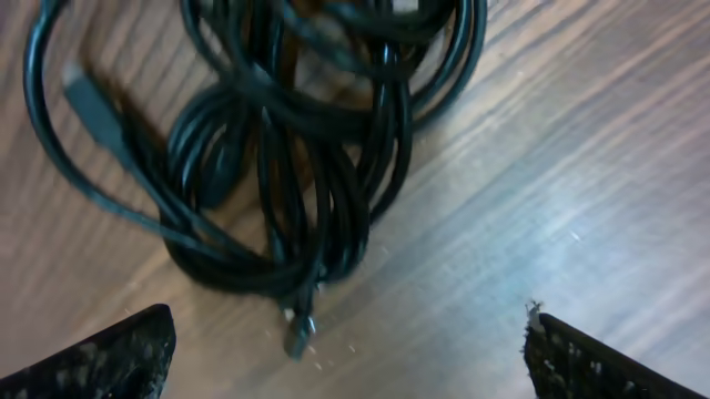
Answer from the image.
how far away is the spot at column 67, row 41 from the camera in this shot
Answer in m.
0.132 m
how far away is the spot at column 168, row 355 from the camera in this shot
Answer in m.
0.091 m
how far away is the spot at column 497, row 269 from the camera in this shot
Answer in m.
0.157 m
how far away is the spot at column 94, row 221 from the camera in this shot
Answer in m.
0.157 m
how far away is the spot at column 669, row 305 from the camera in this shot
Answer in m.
0.159 m
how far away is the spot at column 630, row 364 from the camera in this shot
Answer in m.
0.067 m
